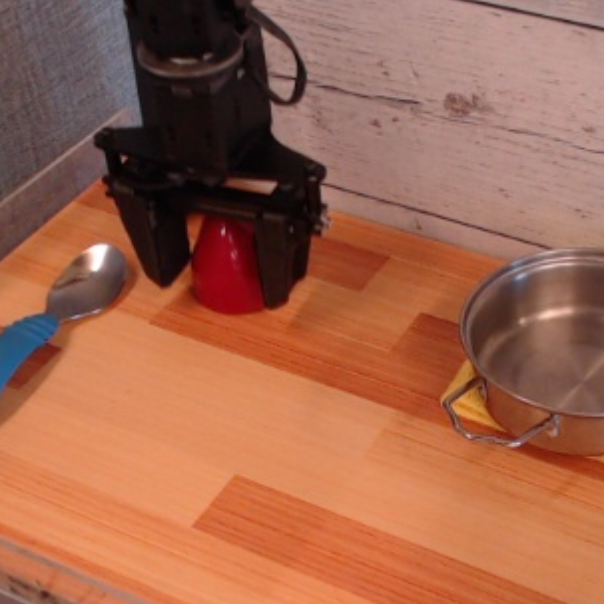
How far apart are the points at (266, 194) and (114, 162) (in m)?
0.07
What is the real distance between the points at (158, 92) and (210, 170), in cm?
3.5
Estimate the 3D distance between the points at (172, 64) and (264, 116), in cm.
6.0
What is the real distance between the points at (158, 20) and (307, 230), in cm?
9.9
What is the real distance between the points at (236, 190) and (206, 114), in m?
0.04
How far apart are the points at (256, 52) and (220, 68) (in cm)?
3.8
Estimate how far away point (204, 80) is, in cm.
45.0
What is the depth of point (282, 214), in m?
0.48
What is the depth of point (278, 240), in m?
0.49
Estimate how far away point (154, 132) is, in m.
0.50
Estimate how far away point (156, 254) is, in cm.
52.5
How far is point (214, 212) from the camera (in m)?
0.51
